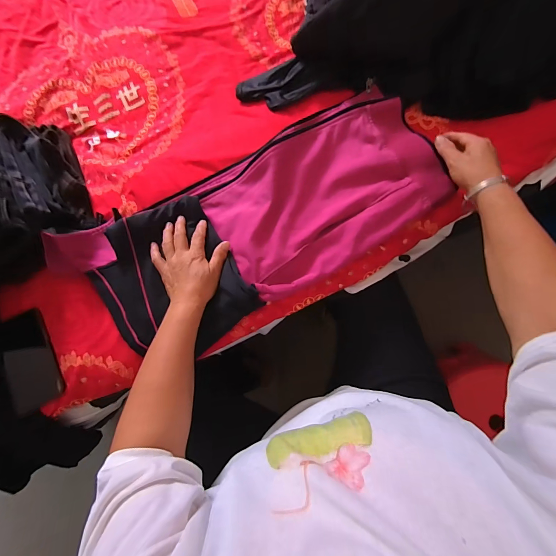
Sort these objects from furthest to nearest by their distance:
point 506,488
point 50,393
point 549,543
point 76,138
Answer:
point 76,138, point 50,393, point 506,488, point 549,543

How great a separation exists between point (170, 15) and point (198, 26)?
79mm

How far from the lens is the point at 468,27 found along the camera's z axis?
0.441 m

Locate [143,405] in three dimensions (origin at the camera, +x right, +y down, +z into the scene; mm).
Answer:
(-161, 154, 361)

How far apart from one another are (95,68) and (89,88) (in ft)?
0.158

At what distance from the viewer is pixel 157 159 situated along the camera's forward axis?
0.574 metres

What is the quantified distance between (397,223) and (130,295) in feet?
1.442

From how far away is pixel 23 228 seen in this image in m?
0.470

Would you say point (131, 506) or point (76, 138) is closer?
point (131, 506)

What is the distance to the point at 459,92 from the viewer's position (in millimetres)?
497

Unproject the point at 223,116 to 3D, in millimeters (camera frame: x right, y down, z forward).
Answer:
(-106, -316, 588)

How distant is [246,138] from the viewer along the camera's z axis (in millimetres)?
554

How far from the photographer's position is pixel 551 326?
0.322 metres

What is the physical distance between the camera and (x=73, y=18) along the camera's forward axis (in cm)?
68.7

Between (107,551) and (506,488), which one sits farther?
(107,551)

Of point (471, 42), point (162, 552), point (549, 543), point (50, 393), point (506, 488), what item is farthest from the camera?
point (50, 393)

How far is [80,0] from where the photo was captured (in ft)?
2.278

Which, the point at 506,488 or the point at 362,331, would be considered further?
the point at 362,331

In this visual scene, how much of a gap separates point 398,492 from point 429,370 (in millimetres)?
343

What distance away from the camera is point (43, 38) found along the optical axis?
2.260 ft

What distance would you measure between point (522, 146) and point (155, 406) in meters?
0.701

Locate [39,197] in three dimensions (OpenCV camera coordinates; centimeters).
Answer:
(-39.9, -13.4, 50.2)

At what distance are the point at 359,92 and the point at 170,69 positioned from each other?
0.411 meters
